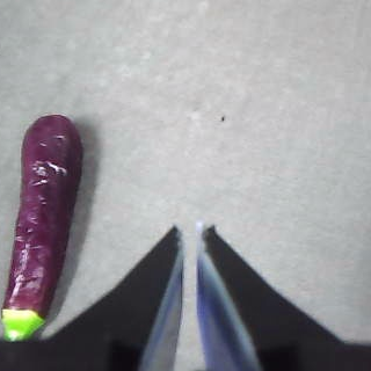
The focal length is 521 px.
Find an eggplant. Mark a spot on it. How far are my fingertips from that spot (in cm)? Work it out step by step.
Where the fingertips would meet: at (195, 238), depth ~ 13.4 cm
Eggplant: at (45, 210), depth ~ 35.2 cm
Forward = object depth - fingertip depth = 35.2 - 13.4 = 21.8 cm
Right of the fingertips ~ -10.1 cm
Down from the fingertips ~ 2.3 cm
Distance = sqrt(forward**2 + right**2 + down**2) = sqrt(21.8**2 + (-10.1)**2 + 2.3**2) = 24.1 cm
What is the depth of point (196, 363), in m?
0.34
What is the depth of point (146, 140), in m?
0.41
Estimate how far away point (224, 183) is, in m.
0.39
